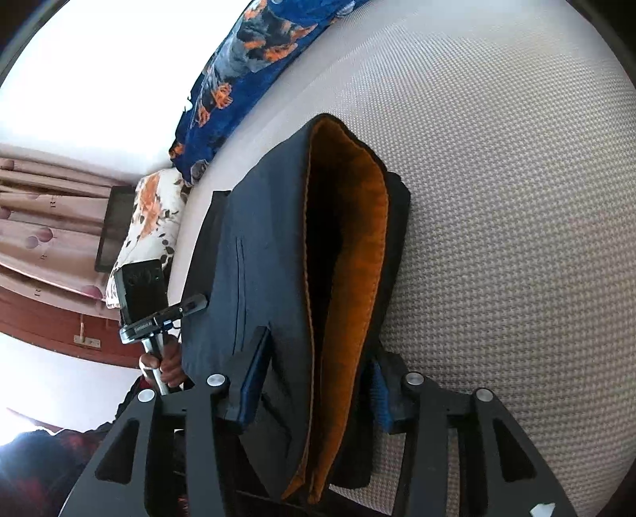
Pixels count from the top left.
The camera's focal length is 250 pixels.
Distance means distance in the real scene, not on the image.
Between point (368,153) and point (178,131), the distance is 82.1 cm.
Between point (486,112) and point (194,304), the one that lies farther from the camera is point (194,304).
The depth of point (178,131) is 61.6 cm.
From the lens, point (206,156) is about 59.9 cm away.
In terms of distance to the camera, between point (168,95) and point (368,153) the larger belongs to point (168,95).
